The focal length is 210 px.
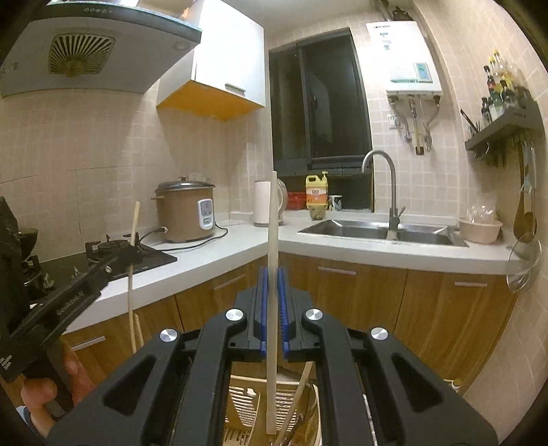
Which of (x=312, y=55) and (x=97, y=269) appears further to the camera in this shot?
(x=312, y=55)

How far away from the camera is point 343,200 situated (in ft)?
4.24

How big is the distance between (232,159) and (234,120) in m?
0.27

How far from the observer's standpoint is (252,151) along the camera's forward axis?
1.31 metres

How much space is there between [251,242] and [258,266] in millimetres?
96

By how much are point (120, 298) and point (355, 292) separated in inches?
28.26

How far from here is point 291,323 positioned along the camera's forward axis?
0.08 m

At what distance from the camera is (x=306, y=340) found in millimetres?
67

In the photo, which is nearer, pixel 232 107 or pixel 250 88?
pixel 250 88

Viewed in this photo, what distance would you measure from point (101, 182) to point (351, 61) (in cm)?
164.5

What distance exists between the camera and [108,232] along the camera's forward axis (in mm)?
767

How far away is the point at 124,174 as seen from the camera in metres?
0.82

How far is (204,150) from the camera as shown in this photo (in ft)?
4.01

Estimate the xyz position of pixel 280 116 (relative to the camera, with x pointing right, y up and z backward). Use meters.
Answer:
(0.055, 0.816, -1.472)

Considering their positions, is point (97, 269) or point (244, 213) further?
point (244, 213)

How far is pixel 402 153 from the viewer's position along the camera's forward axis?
986 millimetres

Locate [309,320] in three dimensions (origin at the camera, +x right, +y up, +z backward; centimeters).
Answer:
(1.4, -3.7, -7.3)

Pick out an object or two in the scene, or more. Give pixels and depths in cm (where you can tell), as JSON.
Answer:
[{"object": "sink", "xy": [380, 230], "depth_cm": 95.3}, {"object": "paler chopstick", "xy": [273, 223]}, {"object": "slatted utensil basket", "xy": [243, 401]}]
